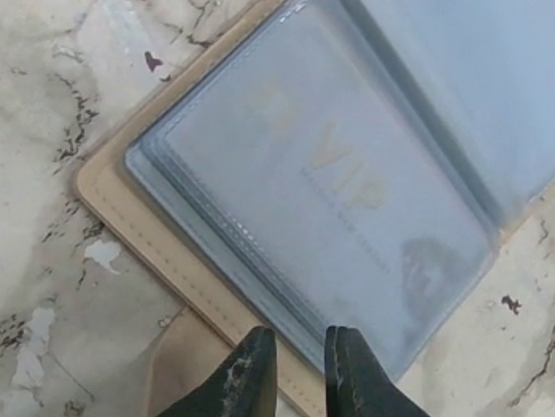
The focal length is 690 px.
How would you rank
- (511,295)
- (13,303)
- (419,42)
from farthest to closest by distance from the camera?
1. (511,295)
2. (419,42)
3. (13,303)

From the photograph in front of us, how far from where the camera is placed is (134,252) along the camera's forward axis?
0.167 metres

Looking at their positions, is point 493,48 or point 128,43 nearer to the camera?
point 128,43

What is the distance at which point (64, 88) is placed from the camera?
0.526 ft

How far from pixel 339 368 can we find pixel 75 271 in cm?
7.6

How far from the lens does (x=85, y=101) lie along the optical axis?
0.533ft

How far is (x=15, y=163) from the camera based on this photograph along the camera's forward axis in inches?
6.18

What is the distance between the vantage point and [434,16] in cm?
18.7

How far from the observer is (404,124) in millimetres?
186

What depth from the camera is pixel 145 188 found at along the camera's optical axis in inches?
6.39

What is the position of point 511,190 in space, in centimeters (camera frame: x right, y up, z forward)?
(7.1, 0.6, 20.4)

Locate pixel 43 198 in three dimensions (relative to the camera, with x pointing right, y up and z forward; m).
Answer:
(-0.052, 0.002, 0.160)

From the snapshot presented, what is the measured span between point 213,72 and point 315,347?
7.5 cm

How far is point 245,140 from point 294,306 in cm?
4.4

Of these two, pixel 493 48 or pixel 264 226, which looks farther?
pixel 493 48

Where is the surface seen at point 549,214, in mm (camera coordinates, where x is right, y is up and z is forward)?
(92, -2, 225)

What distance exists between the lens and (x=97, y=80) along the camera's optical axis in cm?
16.3

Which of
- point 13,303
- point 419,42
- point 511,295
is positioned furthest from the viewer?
point 511,295

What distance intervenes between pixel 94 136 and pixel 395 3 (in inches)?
3.31

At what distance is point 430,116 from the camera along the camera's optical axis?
189 mm

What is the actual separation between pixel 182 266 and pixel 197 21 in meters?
0.060

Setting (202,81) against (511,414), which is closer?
(202,81)

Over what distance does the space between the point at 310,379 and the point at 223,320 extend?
0.103 feet
